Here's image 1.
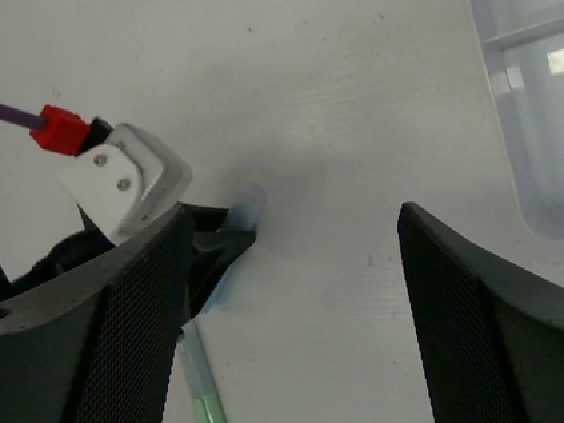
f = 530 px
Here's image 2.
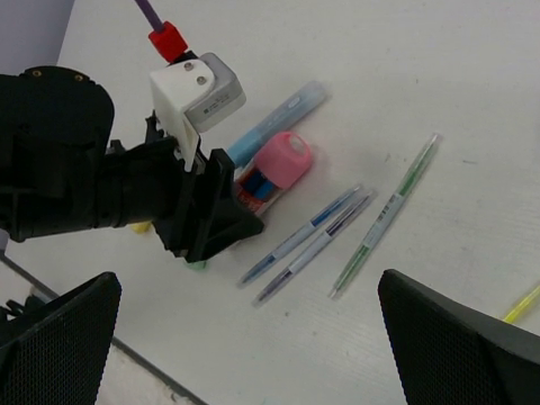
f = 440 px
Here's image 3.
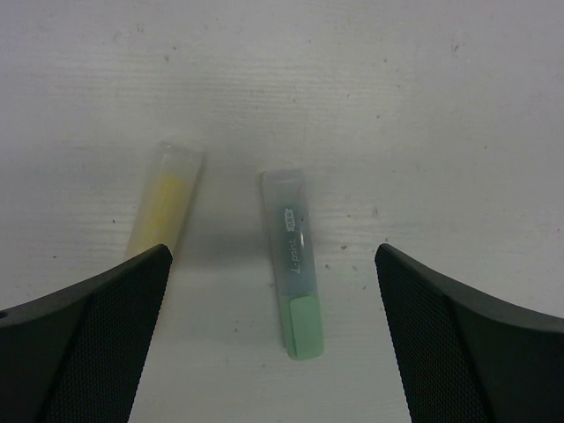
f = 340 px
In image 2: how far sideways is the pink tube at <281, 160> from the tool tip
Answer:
Estimate: 0.024 metres to the right.
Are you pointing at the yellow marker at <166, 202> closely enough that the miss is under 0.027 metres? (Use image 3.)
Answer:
Nope.
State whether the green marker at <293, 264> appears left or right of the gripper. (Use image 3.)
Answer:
I'd say right.
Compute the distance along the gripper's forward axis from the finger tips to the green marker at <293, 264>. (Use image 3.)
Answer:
Roughly 0.031 metres.
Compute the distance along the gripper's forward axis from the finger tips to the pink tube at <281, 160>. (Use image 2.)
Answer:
About 0.188 metres along the axis.
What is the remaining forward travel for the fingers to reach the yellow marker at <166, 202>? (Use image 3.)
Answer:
Close to 0.045 metres.
